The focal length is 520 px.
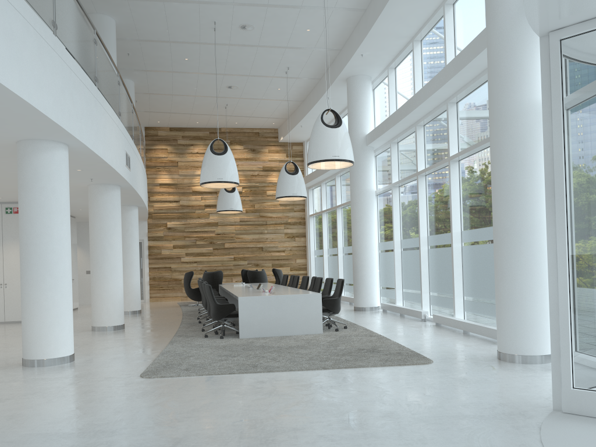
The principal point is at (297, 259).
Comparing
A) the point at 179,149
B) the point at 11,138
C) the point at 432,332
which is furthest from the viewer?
the point at 179,149

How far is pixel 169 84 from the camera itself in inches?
599

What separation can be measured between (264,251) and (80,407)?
51.4 ft

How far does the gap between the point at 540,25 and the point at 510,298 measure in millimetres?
3269

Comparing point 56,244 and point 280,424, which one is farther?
point 56,244

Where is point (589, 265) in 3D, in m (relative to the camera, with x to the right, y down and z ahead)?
(2.31, 0.05, 4.09)

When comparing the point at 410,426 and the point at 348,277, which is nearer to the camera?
the point at 410,426

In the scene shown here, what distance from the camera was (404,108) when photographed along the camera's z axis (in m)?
10.8

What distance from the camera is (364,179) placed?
13411 millimetres

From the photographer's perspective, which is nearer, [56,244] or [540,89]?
[540,89]

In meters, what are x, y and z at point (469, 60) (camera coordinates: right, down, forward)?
(2.64, -3.04, 7.92)

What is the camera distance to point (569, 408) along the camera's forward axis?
4177mm

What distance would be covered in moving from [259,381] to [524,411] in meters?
2.71

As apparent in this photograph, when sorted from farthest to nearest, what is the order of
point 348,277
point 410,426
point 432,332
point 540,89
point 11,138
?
point 348,277 → point 432,332 → point 11,138 → point 540,89 → point 410,426

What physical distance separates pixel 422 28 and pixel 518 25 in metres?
4.94

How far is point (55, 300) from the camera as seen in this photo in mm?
7096

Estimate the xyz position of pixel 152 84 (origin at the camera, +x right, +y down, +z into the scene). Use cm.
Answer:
(-427, -515, 1517)

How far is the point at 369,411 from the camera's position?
4.43 m

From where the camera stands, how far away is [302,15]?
11.3m

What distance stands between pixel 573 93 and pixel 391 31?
300 inches

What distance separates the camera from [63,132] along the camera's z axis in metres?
6.74

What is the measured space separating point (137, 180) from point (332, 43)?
230 inches

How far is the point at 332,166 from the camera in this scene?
9.69 m
